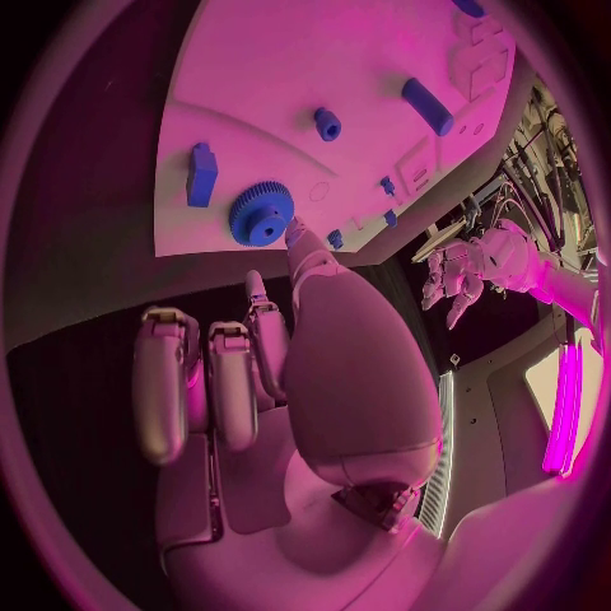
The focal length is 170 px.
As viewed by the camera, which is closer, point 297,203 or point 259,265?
point 297,203

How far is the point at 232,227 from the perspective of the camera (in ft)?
0.439

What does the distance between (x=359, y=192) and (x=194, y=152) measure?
0.191 m

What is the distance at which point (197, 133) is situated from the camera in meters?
0.067

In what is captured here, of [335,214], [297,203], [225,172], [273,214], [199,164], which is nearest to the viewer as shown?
[199,164]

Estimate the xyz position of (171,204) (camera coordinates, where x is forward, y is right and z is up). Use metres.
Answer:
(0.094, -0.092, 0.058)

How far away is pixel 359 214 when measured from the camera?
24.8cm

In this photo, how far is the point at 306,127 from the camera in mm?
87

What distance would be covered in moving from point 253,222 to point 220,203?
0.030m

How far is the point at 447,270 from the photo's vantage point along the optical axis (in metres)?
0.252

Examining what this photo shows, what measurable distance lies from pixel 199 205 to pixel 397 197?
275 mm

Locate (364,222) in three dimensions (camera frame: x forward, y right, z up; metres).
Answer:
(0.278, 0.113, 0.119)

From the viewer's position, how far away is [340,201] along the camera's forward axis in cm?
19.8

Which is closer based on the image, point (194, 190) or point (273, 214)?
point (194, 190)

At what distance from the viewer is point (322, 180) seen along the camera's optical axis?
151mm

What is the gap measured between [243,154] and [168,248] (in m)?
0.099

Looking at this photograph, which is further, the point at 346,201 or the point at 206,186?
the point at 346,201

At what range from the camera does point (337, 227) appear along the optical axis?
25.2cm

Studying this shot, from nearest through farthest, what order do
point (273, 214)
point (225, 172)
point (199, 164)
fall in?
1. point (199, 164)
2. point (225, 172)
3. point (273, 214)

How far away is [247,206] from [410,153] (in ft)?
0.647

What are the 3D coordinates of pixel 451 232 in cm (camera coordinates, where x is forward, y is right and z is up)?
(108.4, 128.9, 50.6)

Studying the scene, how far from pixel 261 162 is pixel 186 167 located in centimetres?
5.2

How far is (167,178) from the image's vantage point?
3.05 inches
